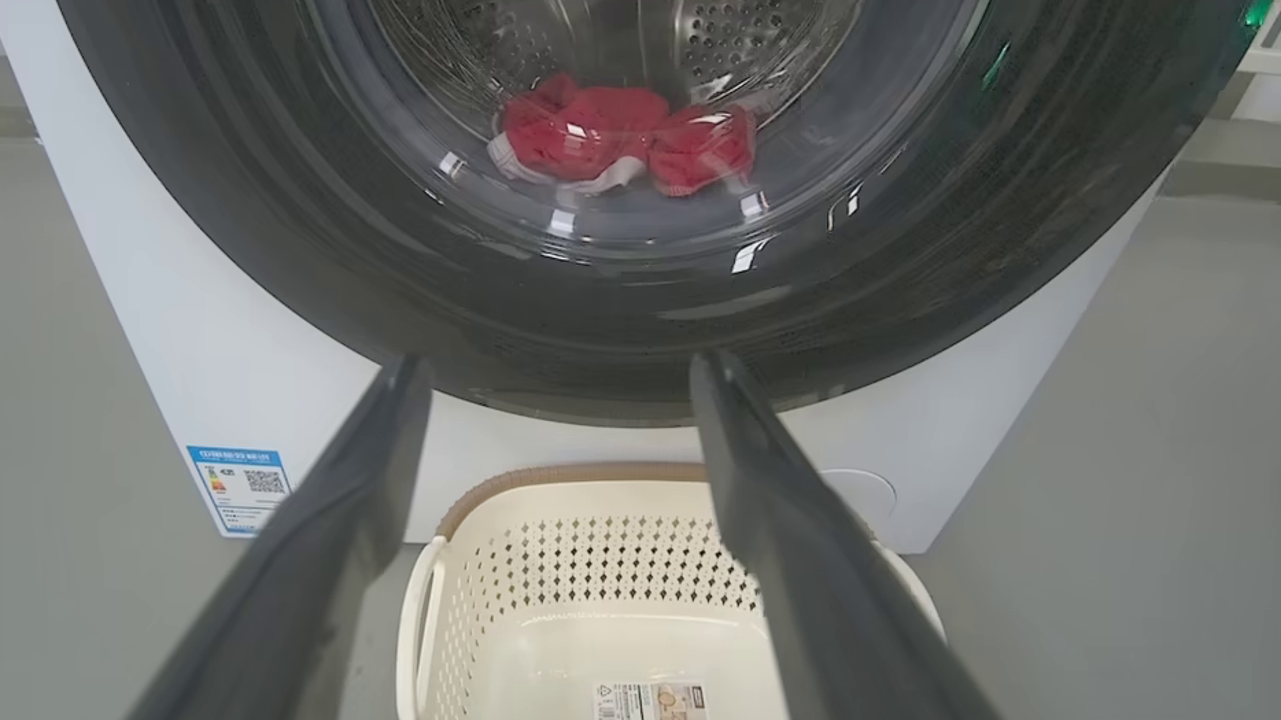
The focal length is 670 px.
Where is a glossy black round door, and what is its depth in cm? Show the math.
Location: (135, 125)
Endpoints: (109, 104), (1214, 104)
Size in pixels = 1214 - 109 = 1105 px
True size ≈ 47.7 cm
Distance = focal length * true size / size in pixels = 670 * 47.7 / 1105 = 28.9 cm
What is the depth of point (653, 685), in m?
0.507
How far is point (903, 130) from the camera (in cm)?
33.2
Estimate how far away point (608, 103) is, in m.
0.422
